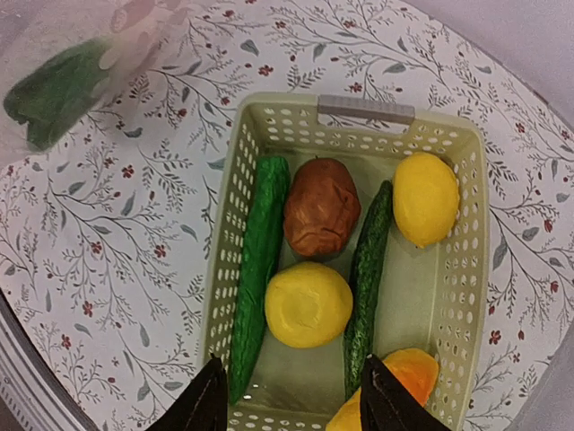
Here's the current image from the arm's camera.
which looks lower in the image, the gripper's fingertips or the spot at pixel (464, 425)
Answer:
The spot at pixel (464, 425)
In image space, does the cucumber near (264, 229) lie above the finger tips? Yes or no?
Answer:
Yes
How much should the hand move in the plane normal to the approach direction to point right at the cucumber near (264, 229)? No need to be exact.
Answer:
Left 2 cm and down 4 cm
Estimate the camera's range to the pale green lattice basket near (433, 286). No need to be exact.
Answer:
Approximately 27 cm
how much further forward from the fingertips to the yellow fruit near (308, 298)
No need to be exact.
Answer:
Approximately 11 cm
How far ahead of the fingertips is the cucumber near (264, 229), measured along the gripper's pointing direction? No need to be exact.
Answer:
Approximately 17 cm
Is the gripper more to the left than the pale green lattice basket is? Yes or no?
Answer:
Yes
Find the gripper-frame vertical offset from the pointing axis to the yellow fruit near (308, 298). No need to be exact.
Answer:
Down 7 cm
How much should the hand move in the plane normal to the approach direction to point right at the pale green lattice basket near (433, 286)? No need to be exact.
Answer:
Right 14 cm and down 9 cm
